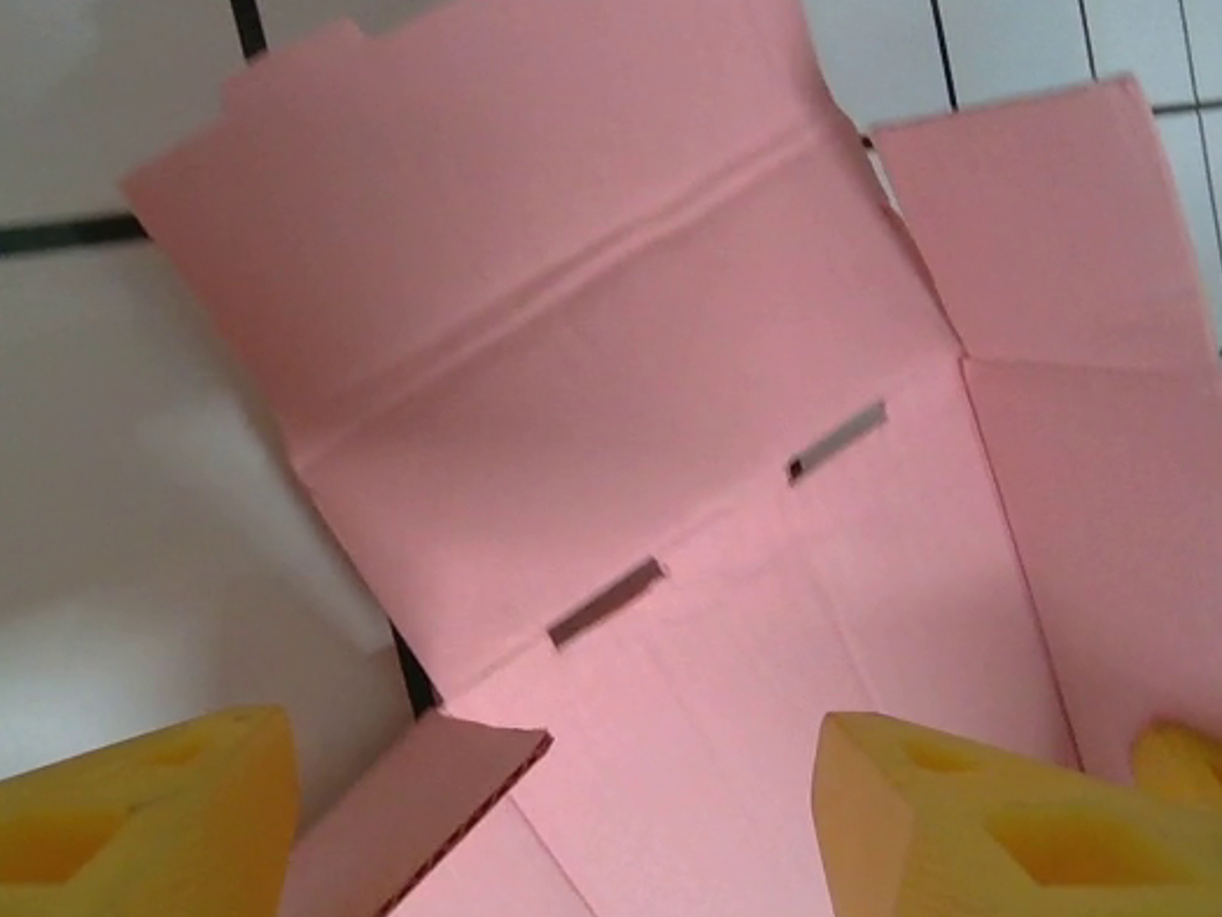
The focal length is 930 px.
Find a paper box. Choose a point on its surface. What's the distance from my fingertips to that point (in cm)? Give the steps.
Where the fingertips would meet: pixel (555, 754), depth ≈ 9.4 cm
Paper box: pixel (698, 449), depth ≈ 14.1 cm
Forward = object depth − fingertip depth = 14.1 − 9.4 = 4.7 cm
Right of the fingertips ≈ 2.3 cm
Down from the fingertips ≈ -2.9 cm
Straight-line distance = √(forward² + right² + down²) = √(4.7² + 2.3² + (-2.9)²) = 6.0 cm
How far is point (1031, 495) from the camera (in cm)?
16.0
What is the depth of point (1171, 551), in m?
0.14
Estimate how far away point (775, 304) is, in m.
0.14
